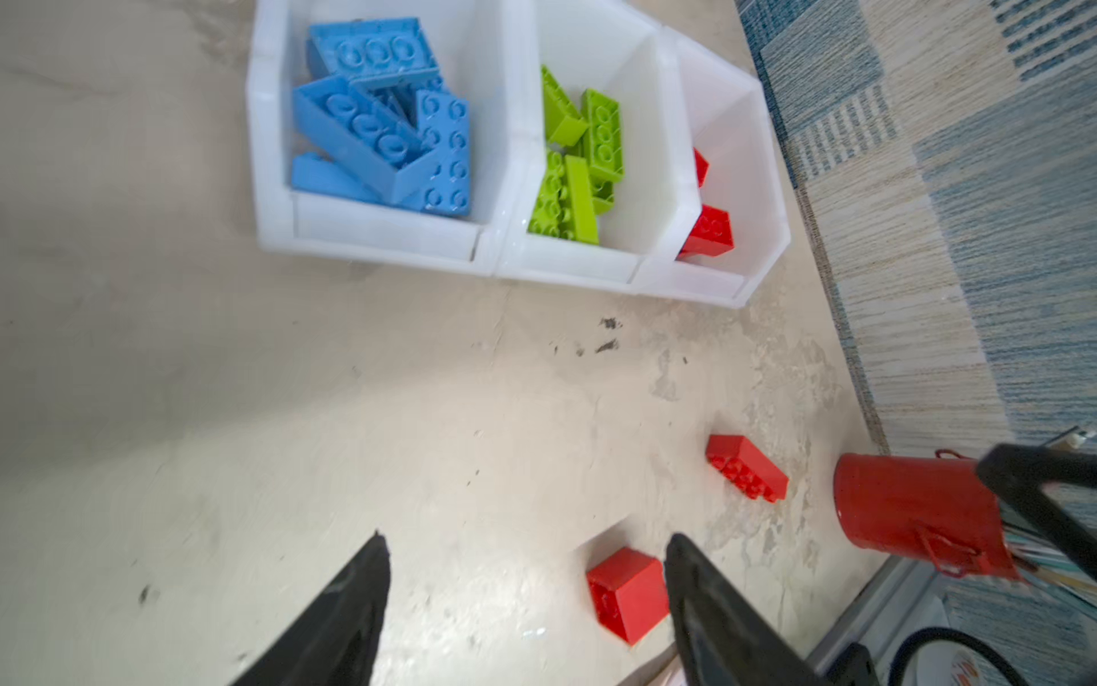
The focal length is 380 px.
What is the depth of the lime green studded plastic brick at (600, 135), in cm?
30.7
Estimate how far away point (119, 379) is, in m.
0.172
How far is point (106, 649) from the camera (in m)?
0.155
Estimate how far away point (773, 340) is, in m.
0.411
